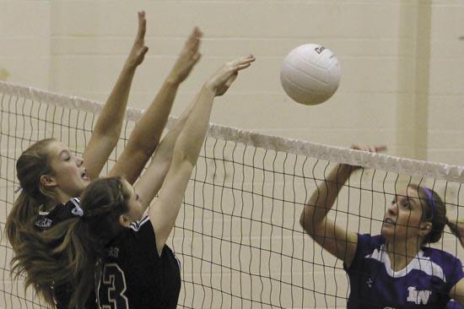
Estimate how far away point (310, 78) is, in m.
8.180
